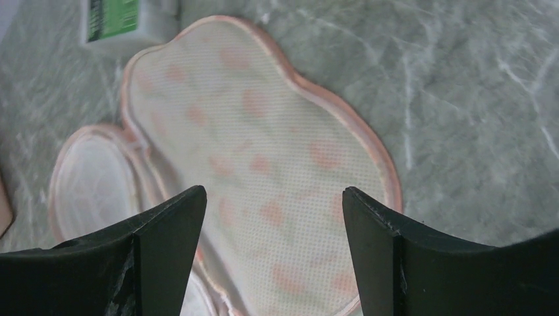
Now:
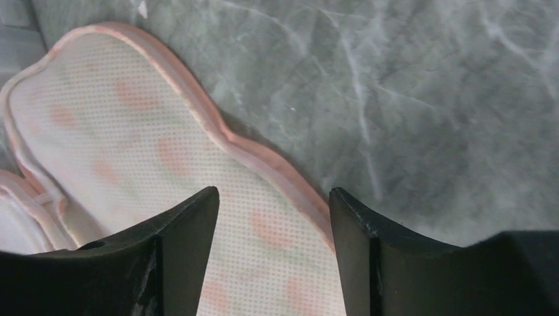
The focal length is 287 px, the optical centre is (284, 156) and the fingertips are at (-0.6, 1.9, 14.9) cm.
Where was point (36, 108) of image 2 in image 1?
[156, 68]
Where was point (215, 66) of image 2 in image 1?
[309, 62]
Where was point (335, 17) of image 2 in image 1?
[401, 43]
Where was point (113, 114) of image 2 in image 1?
[214, 71]
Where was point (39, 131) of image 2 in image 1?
[151, 87]
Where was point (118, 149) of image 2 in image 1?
[211, 97]
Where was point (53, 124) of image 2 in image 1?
[165, 80]
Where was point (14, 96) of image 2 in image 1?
[141, 61]
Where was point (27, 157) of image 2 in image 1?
[129, 112]
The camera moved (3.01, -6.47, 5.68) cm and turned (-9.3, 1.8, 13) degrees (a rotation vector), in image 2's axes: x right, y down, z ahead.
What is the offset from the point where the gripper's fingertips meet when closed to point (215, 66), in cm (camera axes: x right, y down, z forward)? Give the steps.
Same point in image 1: (309, 62)
Lens distortion: small
Without the rotation = (309, 62) rotated by (9.3, -1.8, -13) degrees = (273, 5)
Parallax in y = 5 - 66 = -61 px
Pixels from centre = 5 - 156 = -151 px
Depth = (focal length × move down - pixels from centre × move ahead) / parallax = (287 × (-6.47) - (-151) × 5.68) / (-61) = (-1856.89 - (-857.68)) / (-61) = -999.21 / (-61) = 16.4 cm
Right of the camera = (x - centre x) × depth / focal length = (215 - 284) × 16.4 / 287 = -3.9 cm
Down from the camera = (y - centre y) × depth / focal length = (66 - 156) × 16.4 / 287 = -5.1 cm
Offset = (right, down, depth) - fingertips = (-3.9, -5.1, 16.4) - (-0.6, 1.9, 14.9) = (-3.3, -7.0, 1.5) cm
If I closed now, would that point be between the fingertips? no
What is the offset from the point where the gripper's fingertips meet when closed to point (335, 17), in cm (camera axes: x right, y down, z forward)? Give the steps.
Same point in image 1: (401, 43)
Lens distortion: small
Without the rotation = (401, 43) rotated by (9.3, -1.8, -13) degrees = (365, -38)
Parallax in y = -38 - 17 = -55 px
Pixels from centre = -38 - 156 = -194 px
Depth = (focal length × move down - pixels from centre × move ahead) / parallax = (287 × (-6.47) - (-194) × 5.68) / (-55) = (-1856.89 - (-1101.92)) / (-55) = -754.97 / (-55) = 13.7 cm
Right of the camera = (x - centre x) × depth / focal length = (335 - 284) × 13.7 / 287 = 2.4 cm
Down from the camera = (y - centre y) × depth / focal length = (17 - 156) × 13.7 / 287 = -6.6 cm
Offset = (right, down, depth) - fingertips = (2.4, -6.6, 13.7) - (-0.6, 1.9, 14.9) = (3.0, -8.5, -1.2) cm
If I closed now, would that point be between the fingertips? no
